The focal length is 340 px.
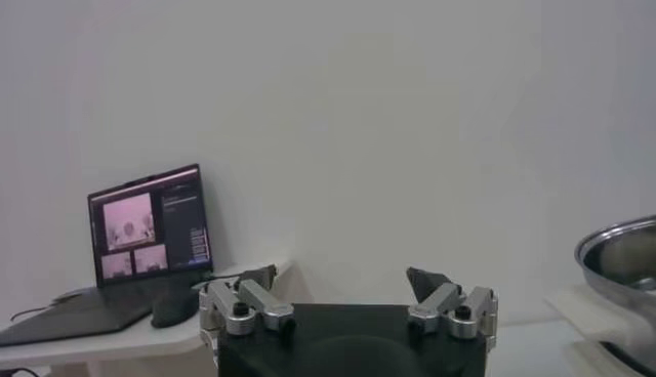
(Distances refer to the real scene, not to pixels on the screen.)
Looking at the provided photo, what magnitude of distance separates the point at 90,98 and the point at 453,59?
90.8 cm

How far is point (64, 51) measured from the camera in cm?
90.1

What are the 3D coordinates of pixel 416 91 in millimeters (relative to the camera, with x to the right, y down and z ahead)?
(171, -192, 659)

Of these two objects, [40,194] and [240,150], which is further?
[40,194]

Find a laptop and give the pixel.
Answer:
[149, 231]

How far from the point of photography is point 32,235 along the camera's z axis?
988mm

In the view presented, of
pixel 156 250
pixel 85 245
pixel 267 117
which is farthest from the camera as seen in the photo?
pixel 85 245

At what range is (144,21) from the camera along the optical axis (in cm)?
82.4

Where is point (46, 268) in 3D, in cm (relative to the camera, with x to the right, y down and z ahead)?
(-83.3, 23.2, 98.2)

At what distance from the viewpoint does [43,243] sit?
976 mm

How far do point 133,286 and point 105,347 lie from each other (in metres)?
0.336

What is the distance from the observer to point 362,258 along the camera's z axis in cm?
71.5

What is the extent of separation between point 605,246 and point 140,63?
0.991m

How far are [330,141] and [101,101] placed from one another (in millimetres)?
637

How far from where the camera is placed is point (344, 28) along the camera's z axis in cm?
69.1

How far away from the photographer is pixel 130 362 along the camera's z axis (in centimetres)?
92.1

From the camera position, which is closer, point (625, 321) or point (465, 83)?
point (625, 321)

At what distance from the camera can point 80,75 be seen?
2.928 feet
